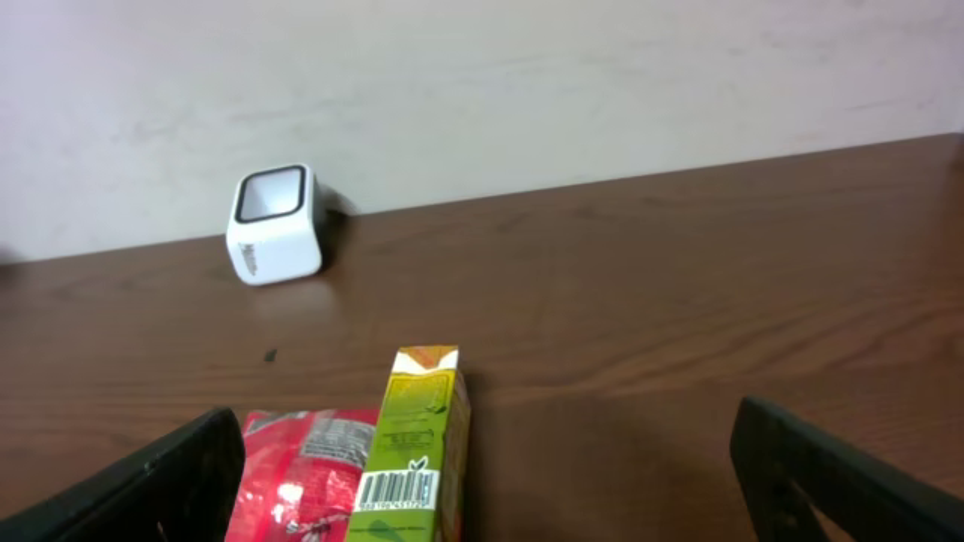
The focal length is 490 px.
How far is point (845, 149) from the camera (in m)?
0.578
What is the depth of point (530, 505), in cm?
26.0
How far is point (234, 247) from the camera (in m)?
0.483
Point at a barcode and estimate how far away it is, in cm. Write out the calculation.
Position in the image: (396, 490)
Edges: (358, 491), (438, 488)
Span in the image = √((438 − 358)² + (491 − 488)²) = 80 px
Actual span ≈ 3.6 cm
Depth = focal length × actual span / span in the image = 490 × 3.6 / 80 = 22.1 cm
